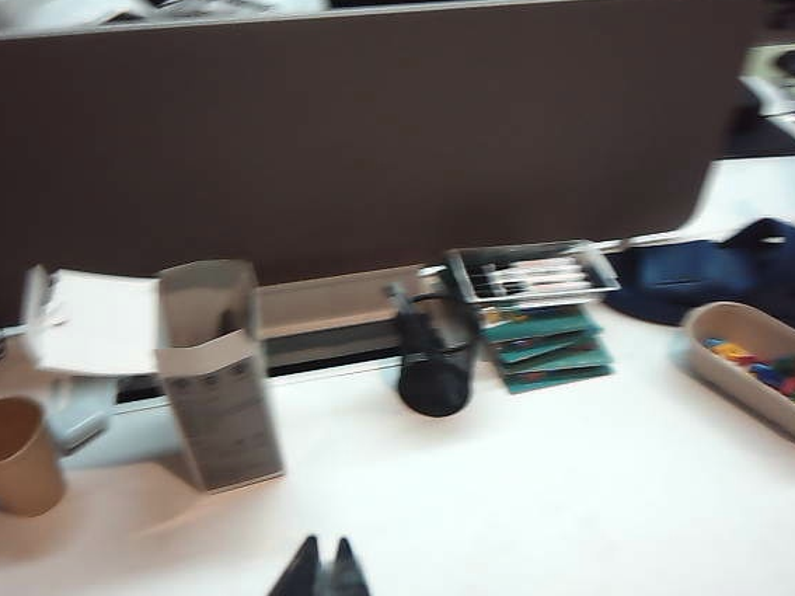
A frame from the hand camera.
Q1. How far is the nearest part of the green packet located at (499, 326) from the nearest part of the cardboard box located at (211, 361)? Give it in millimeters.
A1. 253 millimetres

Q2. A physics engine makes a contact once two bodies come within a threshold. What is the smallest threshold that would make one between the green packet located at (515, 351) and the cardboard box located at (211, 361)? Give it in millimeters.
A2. 257 millimetres

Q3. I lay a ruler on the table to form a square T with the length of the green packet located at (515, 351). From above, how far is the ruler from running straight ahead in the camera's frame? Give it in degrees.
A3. 15°

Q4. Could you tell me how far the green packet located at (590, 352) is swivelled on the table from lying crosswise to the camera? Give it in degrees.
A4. 12°

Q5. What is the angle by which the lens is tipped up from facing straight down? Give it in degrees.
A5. 51°

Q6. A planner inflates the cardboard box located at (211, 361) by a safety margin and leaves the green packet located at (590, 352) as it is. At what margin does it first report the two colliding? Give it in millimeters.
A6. 261 millimetres

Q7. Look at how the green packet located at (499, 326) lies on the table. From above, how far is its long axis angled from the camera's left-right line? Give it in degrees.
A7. 9°

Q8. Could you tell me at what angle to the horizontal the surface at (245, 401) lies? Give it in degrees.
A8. 89°

